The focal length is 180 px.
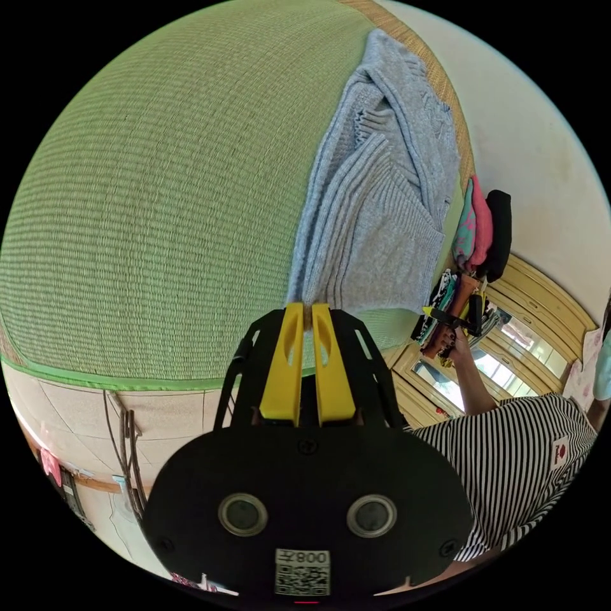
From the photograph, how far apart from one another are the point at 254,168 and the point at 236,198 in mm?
34

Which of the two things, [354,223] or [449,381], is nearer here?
[354,223]

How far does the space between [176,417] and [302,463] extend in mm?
1326

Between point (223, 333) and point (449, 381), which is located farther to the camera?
point (449, 381)

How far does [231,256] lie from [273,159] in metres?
0.11

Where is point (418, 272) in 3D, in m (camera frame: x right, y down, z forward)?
(0.287, -0.104, 0.408)

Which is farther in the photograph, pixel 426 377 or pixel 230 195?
pixel 426 377

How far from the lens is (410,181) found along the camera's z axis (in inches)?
9.42

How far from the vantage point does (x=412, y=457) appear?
41 millimetres

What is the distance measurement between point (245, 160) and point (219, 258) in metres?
0.10

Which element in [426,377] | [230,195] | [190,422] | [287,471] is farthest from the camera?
[426,377]

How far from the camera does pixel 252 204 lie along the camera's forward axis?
0.489 feet

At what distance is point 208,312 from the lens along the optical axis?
6.74 inches

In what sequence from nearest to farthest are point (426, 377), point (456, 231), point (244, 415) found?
point (244, 415) → point (456, 231) → point (426, 377)

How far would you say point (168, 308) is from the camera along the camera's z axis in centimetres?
14.3

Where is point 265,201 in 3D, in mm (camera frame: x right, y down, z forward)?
(-42, -110, 154)

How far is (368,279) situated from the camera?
29.6cm

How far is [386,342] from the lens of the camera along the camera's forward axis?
545 millimetres

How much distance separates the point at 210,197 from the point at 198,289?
87 mm

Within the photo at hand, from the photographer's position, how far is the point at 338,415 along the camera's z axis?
6.3 centimetres

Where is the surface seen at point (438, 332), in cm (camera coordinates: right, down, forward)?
(59.1, 8.9, 68.3)

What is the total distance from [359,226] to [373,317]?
22.3 centimetres

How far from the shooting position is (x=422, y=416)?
1.33m
